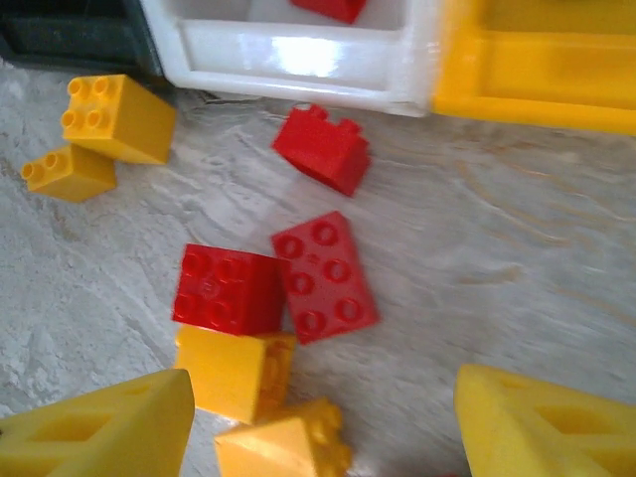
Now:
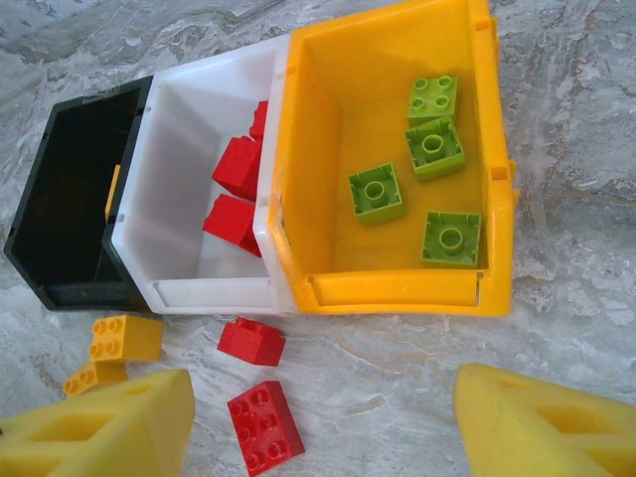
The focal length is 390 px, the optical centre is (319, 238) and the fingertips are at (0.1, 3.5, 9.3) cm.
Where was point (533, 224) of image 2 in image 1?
out of view
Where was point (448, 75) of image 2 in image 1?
out of view
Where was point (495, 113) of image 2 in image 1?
out of view
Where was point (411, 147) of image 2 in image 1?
out of view
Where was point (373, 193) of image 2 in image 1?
out of view
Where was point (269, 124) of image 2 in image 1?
out of view
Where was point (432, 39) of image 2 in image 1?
out of view
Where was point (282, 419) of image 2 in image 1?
[355, 271]
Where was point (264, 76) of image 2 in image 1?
out of view
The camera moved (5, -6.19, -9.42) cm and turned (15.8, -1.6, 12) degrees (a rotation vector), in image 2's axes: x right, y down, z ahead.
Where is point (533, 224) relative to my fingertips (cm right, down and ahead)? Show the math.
Match in image 1: out of view, so can't triangulate
Depth ≈ 23.5 cm
Right of the camera = (x − centre x) × depth ÷ focal length = (533 − 319) × 23.5 ÷ 390 = 12.9 cm
Down from the camera = (y − centre y) × depth ÷ focal length = (224 − 238) × 23.5 ÷ 390 = -0.8 cm
Offset = (right, down, depth) − fingertips = (12.9, -0.8, 23.5) − (0.1, 3.5, 9.3) = (12.8, -4.3, 14.2) cm
Between the fingers? no
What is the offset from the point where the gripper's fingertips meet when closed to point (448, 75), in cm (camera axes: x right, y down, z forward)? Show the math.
Match in image 1: out of view, so can't triangulate
Depth ≈ 26.7 cm
Right of the camera ≈ 9.0 cm
Down from the camera ≈ -11.4 cm
Offset = (right, down, depth) − fingertips = (9.0, -11.4, 26.7) − (0.1, 3.5, 9.3) = (8.9, -14.9, 17.4) cm
Between the fingers? no
